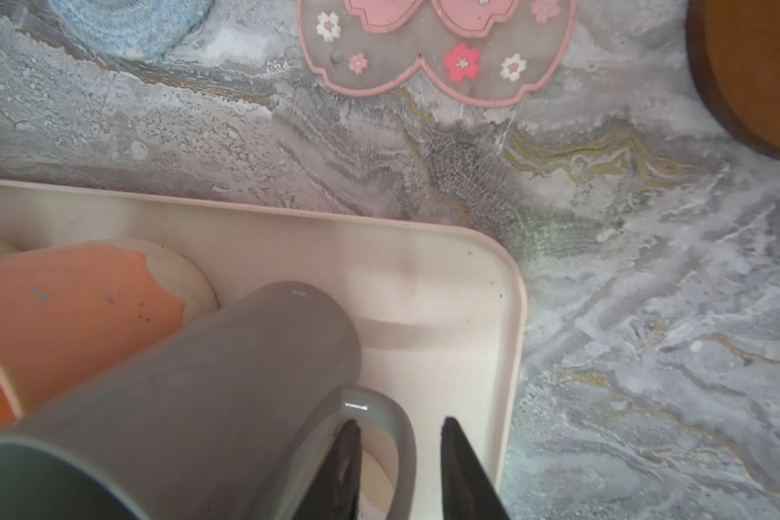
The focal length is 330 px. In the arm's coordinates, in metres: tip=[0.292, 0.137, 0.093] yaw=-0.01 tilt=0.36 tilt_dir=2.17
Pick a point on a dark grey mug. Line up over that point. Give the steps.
Dark grey mug: pixel (175, 455)
Going straight down, the gripper lands at: (426, 326)
Error right in the image ≈ -0.047 m
Error up in the image ≈ 0.008 m (measured parallel to the ground, though from here the point appears below the landing spot)
Image right, in the arm's axes = (cos(yaw), sin(yaw)) = (cos(-0.01), sin(-0.01)) = (1.000, -0.010)
Image up, in the arm's axes = (-sin(yaw), cos(yaw)) = (0.010, 1.000)
Move = error right * image right + error up * image up = -0.047 * (1.000, -0.010) + 0.008 * (0.010, 1.000) = (-0.047, 0.008) m
Target = tip + move = (0.292, 0.137) + (-0.047, 0.008) = (0.245, 0.145) m
Length of the move = sqrt((-0.047)^2 + 0.008^2) = 0.048 m
Already lined up (within 0.02 m)? 0.048 >= 0.02, so no
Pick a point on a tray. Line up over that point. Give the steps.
Tray: pixel (427, 284)
Going straight down, the gripper lands at: (426, 326)
Error right in the image ≈ 0.000 m
Error up in the image ≈ 0.021 m
Image right, in the arm's axes = (cos(yaw), sin(yaw)) = (cos(-0.01), sin(-0.01)) = (1.000, -0.010)
Image up, in the arm's axes = (-sin(yaw), cos(yaw)) = (0.010, 1.000)
Move = error right * image right + error up * image up = 0.000 * (1.000, -0.010) + 0.021 * (0.010, 1.000) = (0.000, 0.021) m
Target = tip + move = (0.292, 0.137) + (0.000, 0.021) = (0.292, 0.158) m
Length of the move = sqrt(0.000^2 + 0.021^2) = 0.021 m
Already lined up (within 0.02 m)? 0.021 >= 0.02, so no
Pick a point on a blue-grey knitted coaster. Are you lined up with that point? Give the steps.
Blue-grey knitted coaster: pixel (129, 8)
Going straight down, the gripper lands at: (426, 326)
Error right in the image ≈ -0.150 m
Error up in the image ≈ 0.149 m
Image right, in the arm's axes = (cos(yaw), sin(yaw)) = (cos(-0.01), sin(-0.01)) = (1.000, -0.010)
Image up, in the arm's axes = (-sin(yaw), cos(yaw)) = (0.010, 1.000)
Move = error right * image right + error up * image up = -0.150 * (1.000, -0.010) + 0.149 * (0.010, 1.000) = (-0.149, 0.150) m
Target = tip + move = (0.292, 0.137) + (-0.149, 0.150) = (0.143, 0.287) m
Length of the move = sqrt((-0.149)^2 + 0.150^2) = 0.211 m
Lined up (within 0.02 m)? 0.211 >= 0.02, so no
